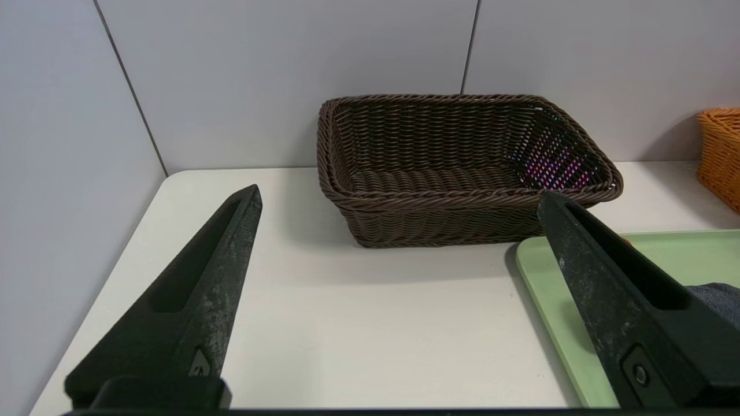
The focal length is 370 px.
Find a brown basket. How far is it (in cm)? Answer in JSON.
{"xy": [463, 173], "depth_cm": 51.1}
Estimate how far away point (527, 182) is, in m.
0.490
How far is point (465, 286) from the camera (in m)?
0.380
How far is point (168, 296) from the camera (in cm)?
7.7
